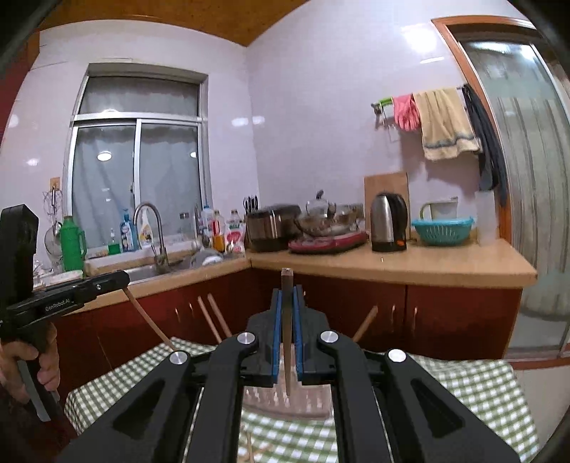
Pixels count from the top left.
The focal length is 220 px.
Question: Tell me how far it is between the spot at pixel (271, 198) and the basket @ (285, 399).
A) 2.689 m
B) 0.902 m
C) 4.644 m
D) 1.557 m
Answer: D

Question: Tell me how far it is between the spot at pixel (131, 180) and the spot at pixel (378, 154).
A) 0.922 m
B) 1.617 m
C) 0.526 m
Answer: B

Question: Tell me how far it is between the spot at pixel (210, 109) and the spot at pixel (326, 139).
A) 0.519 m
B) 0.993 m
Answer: B

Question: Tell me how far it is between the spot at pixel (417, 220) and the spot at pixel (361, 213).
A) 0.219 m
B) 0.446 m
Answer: B

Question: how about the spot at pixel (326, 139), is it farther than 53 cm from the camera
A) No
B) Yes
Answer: B

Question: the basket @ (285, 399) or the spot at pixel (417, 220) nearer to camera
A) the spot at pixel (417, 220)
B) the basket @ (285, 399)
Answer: B

